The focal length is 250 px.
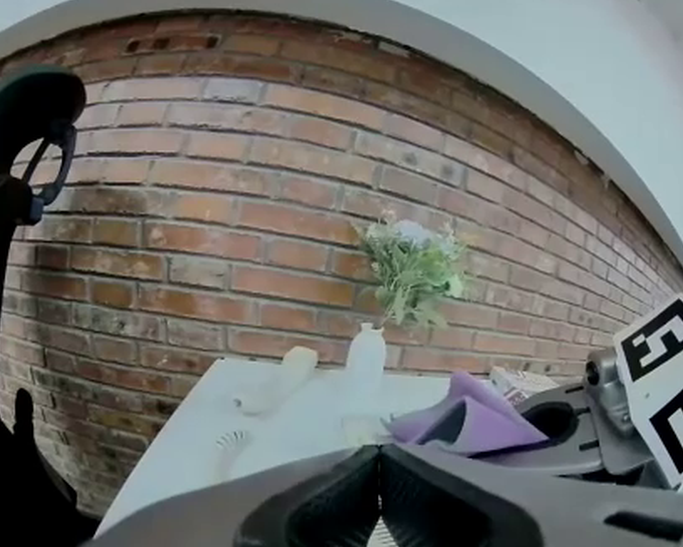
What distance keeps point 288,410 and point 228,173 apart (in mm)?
419

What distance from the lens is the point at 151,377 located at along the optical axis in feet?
1.451

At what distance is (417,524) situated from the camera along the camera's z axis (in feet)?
0.188

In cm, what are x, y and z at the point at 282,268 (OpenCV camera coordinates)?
(-11.0, -1.1, 47.2)

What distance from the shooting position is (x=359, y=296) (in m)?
0.495

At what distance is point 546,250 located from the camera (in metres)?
0.559

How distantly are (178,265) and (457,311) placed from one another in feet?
1.913

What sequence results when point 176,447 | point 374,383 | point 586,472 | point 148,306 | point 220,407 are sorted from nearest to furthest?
1. point 586,472
2. point 176,447
3. point 220,407
4. point 374,383
5. point 148,306

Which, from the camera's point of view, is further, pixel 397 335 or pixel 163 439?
pixel 397 335

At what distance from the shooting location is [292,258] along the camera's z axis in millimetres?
474

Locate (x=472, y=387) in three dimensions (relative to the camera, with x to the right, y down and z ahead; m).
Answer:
(0.111, 0.094, 0.181)

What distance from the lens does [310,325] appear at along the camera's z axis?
1.589ft

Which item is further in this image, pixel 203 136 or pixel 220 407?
pixel 203 136

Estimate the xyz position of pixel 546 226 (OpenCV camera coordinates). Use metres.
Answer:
(0.535, -0.148, 0.554)

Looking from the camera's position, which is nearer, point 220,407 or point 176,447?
point 176,447

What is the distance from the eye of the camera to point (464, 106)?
0.502 m

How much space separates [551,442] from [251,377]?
42.8 cm

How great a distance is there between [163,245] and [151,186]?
0.115 meters

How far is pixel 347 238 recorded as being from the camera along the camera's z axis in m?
0.485

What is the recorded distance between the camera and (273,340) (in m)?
0.476

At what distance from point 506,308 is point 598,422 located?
0.521 m

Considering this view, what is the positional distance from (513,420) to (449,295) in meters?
0.309

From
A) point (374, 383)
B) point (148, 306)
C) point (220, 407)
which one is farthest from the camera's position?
point (148, 306)
